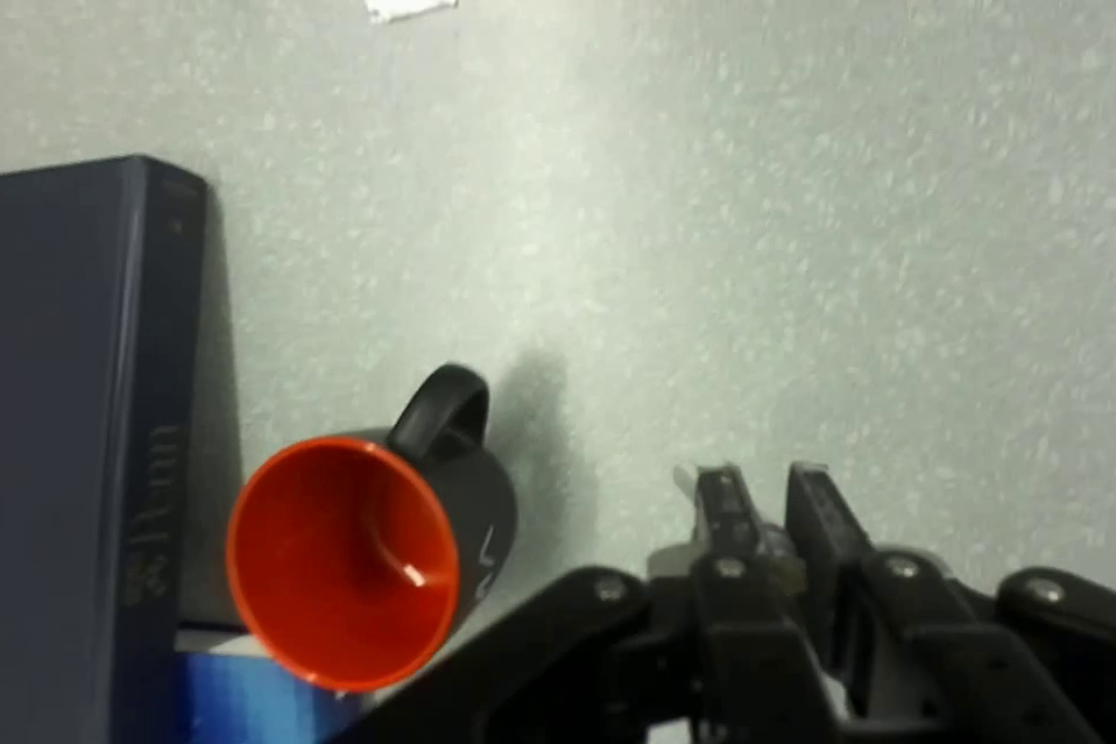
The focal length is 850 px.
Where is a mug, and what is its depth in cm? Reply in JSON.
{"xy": [375, 510], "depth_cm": 37.5}
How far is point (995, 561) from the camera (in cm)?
33.1
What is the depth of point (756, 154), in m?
0.335
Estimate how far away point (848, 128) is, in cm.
32.6
